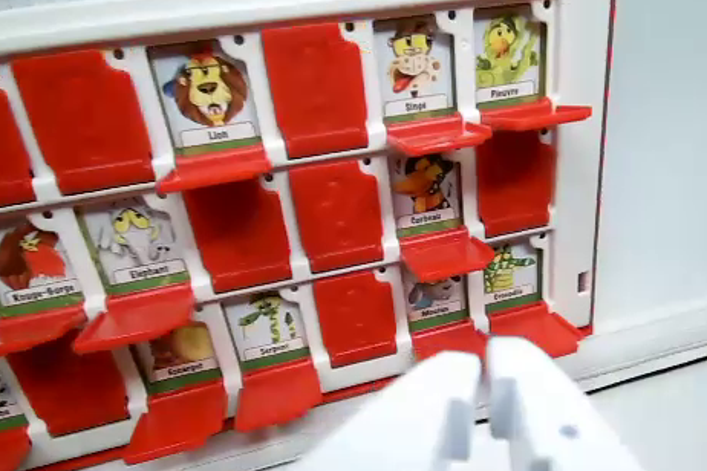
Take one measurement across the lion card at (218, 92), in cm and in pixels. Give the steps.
True size ≈ 2.5 cm
Opposite edges: (162, 105), (249, 85)
Apparent size = √((249 − 162)² + (105 − 85)²) = 89 px
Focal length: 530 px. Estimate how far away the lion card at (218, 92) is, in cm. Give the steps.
Depth = focal length × true size / apparent size = 530 × 2.5 / 89 = 14.9 cm
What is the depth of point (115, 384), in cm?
17.8
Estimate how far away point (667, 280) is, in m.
0.238
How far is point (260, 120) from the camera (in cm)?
15.8
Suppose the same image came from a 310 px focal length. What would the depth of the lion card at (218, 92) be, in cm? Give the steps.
Depth = focal length × true size / apparent size = 310 × 2.5 / 89 = 8.7 cm
